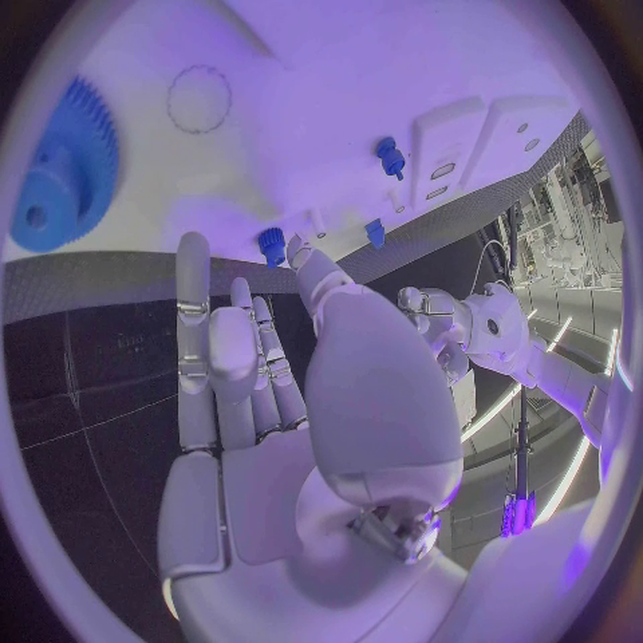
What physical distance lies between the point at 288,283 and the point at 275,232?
18.5 cm

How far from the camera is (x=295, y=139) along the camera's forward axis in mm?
73

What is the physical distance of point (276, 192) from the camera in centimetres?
10.5

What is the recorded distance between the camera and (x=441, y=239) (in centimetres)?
40.9

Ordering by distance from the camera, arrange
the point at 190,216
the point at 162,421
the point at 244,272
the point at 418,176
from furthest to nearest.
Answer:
the point at 162,421
the point at 244,272
the point at 418,176
the point at 190,216

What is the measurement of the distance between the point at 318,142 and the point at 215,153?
53mm

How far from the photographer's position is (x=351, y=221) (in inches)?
7.17

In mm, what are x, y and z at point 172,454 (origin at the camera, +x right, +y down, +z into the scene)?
(-485, 364, 431)

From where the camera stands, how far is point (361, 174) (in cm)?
11.5

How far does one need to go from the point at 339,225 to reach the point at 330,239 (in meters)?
0.025

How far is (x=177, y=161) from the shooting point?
0.177 feet

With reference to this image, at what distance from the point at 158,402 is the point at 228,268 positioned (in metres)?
0.589

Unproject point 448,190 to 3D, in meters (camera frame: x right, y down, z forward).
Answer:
(0.145, -0.114, 0.147)

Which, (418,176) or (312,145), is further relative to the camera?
(418,176)

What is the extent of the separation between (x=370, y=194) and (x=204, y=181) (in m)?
0.132

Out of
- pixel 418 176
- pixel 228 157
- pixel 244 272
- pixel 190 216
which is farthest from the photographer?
pixel 244 272

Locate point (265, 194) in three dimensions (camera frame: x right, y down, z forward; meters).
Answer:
(-0.032, -0.065, 0.103)

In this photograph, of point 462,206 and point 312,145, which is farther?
point 462,206

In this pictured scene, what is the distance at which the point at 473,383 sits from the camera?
3.082ft

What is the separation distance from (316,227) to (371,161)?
59mm

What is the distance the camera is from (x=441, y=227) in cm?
30.5

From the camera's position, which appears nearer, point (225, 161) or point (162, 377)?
point (225, 161)

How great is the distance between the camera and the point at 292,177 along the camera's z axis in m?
0.098
